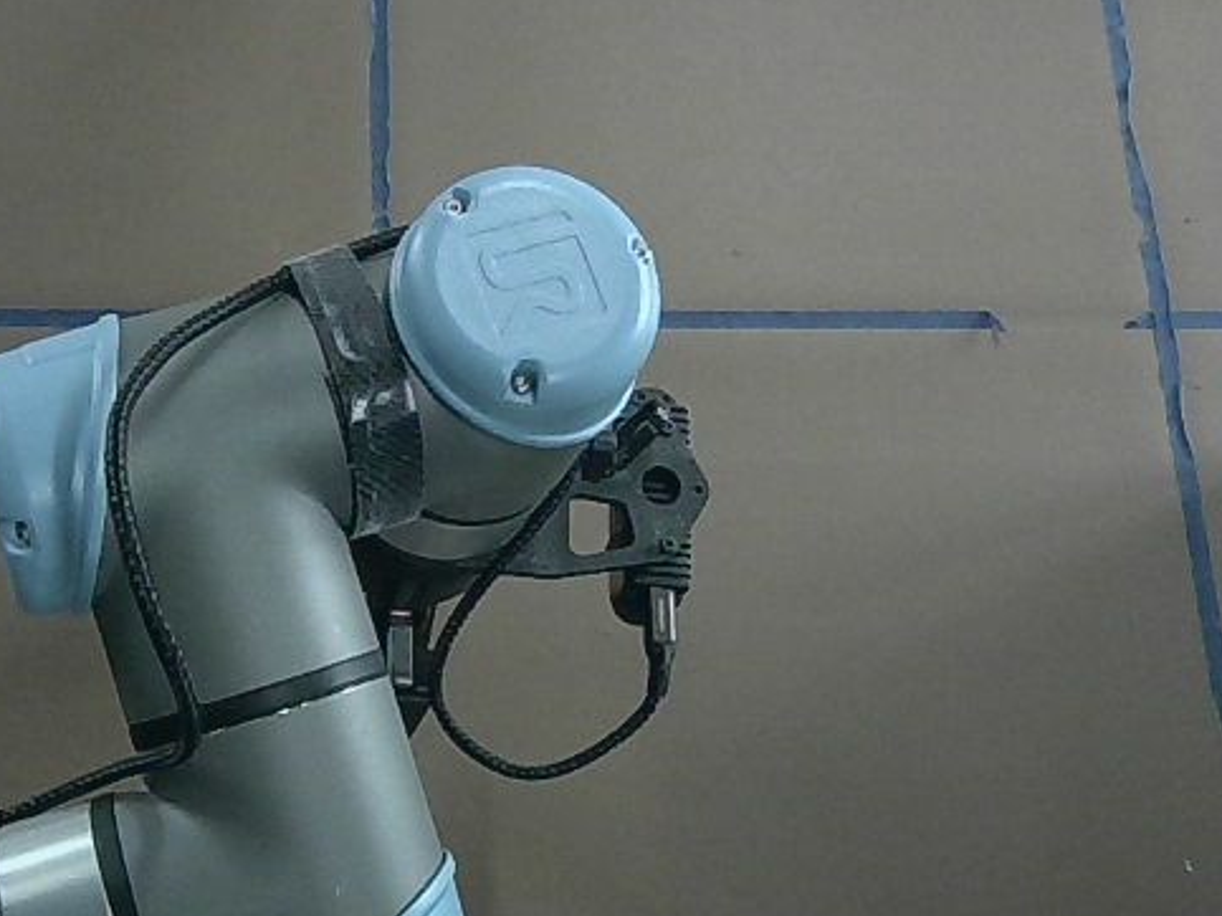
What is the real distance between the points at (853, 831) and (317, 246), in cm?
39.2
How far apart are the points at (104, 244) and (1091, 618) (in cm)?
52.4
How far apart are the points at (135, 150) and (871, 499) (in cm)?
42.0
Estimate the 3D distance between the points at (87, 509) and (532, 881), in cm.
39.5
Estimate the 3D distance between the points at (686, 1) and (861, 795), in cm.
44.7
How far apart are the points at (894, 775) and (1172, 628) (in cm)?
15.7
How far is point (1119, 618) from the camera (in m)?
0.849
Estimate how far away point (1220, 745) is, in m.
0.823
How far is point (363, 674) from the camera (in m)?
0.485
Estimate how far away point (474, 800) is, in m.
0.814
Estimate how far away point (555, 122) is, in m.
0.937
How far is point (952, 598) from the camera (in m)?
0.852
